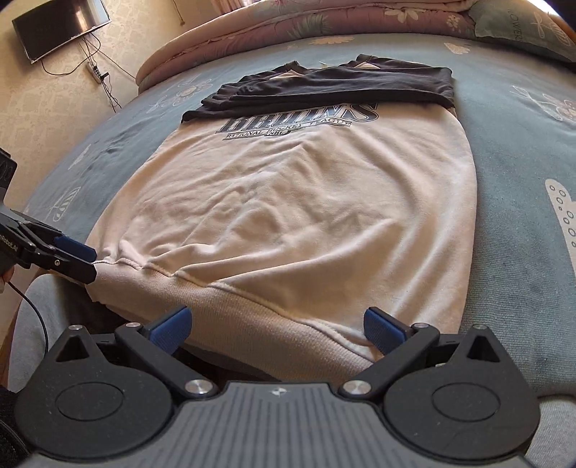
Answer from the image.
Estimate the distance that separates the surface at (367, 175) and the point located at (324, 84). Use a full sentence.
The distance separating the surface at (367, 175) and the point located at (324, 84) is roughly 25.7 cm.

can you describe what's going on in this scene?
a cream cloth with a dark band at its far end is spread over a bed with a blue-grey floral sheet. black gripper parts with blue tips show at the bottom and left, and there's patterned bedding along the far side of the bed.

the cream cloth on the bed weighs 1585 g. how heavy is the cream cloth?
the cream cloth weighs 1585 g.

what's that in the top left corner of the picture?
it's a pale, flat rectangular thing mounted on the wall, with wires hanging down from it.

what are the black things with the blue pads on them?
gripper fingers

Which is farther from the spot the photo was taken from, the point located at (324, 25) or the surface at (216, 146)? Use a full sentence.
Of the point located at (324, 25) and the surface at (216, 146), the camera is farther from the point located at (324, 25).

